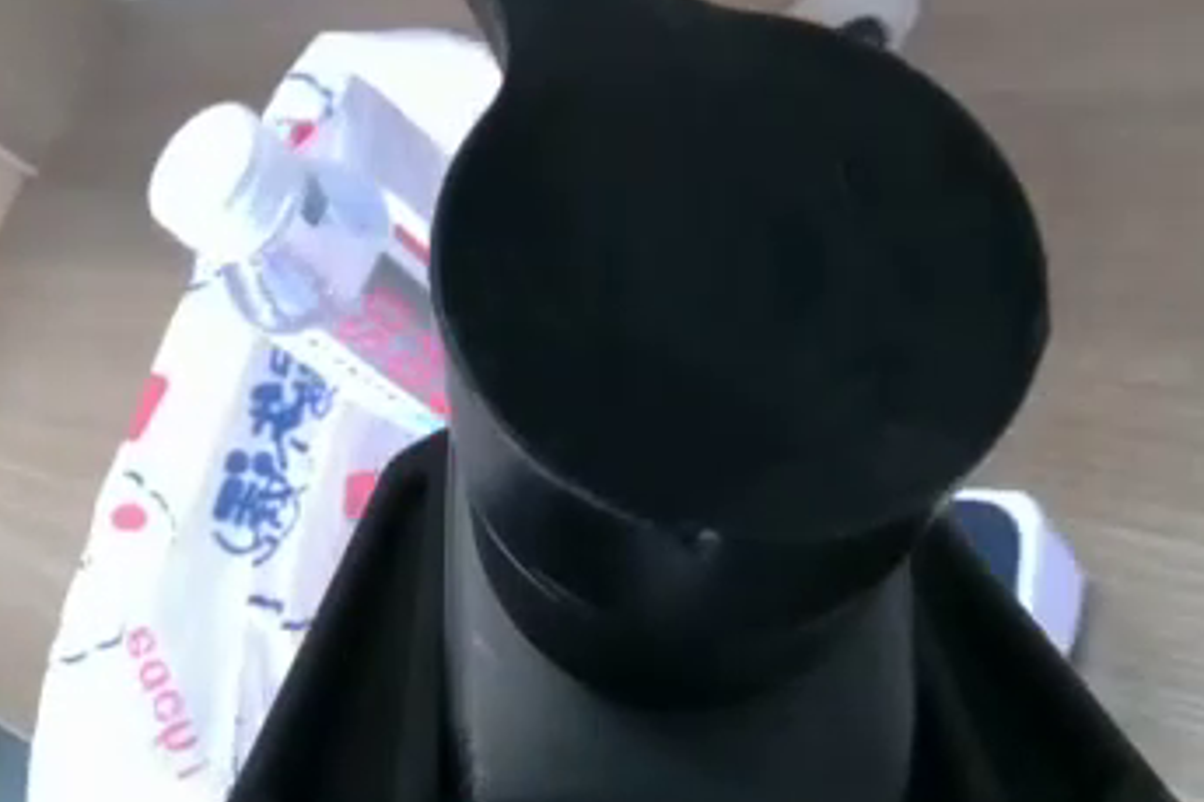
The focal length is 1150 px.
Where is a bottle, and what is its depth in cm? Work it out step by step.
Position in the image: (281, 222)
Edges: (269, 335), (374, 182)
Apparent span = sqrt((374 - 269)^2 + (335 - 182)^2) = 186 px
True span ≈ 5.4 cm
Depth = focal length * true span / apparent span = 1150 * 5.4 / 186 = 33.4 cm
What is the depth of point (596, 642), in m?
0.075
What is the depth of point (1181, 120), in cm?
38.3
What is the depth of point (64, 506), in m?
0.645
